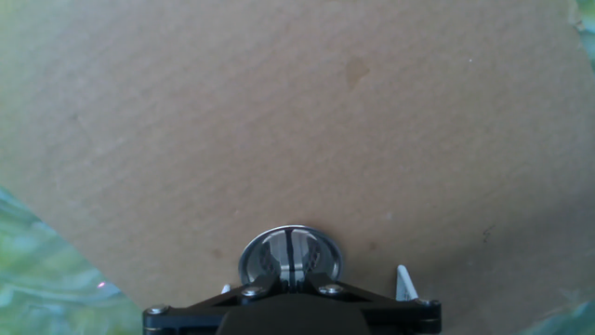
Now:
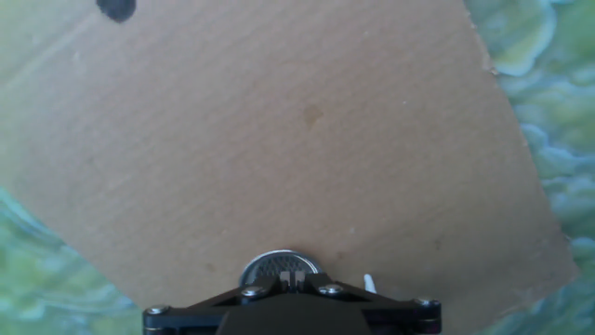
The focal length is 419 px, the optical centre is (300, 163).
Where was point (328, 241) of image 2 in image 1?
[359, 228]
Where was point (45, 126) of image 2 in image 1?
[15, 69]
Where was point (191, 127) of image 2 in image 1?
[202, 79]
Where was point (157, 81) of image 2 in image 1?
[162, 16]
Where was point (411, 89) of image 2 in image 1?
[481, 44]
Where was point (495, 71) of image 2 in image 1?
[580, 26]
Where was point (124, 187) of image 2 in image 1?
[115, 153]
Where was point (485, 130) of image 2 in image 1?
[560, 101]
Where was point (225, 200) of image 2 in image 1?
[240, 174]
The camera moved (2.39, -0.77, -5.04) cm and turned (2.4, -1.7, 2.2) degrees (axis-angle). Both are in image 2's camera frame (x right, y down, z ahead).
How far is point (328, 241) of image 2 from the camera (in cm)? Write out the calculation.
In image 1: (359, 228)
Lens distortion: small
Without the rotation = (359, 228) rotated by (-2.4, 1.7, -2.2) degrees = (375, 244)
Parallax in x = 375 − 328 = 47 px
Pixels from centre = 375 − 300 = 75 px
Depth = (focal length × move right − pixels from centre × move ahead) / parallax = (419 × 2.39 − 75 × (-5.04)) / 47 = (1001.41 − (-378)) / 47 = 1379.41 / 47 = 29.3 cm
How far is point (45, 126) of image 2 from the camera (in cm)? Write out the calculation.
In image 1: (15, 69)
Lens distortion: small
Without the rotation = (15, 69) rotated by (-2.4, 1.7, -2.2) degrees = (32, 99)
Parallax in y = 99 − 126 = -27 px
Pixels from centre = 99 − 163 = -64 px
Depth = (focal length × move down − pixels from centre × move ahead) / parallax = (419 × (-0.77) − (-64) × (-5.04)) / (-27) = (-322.63 − 322.56) / (-27) = -645.19 / (-27) = 23.9 cm
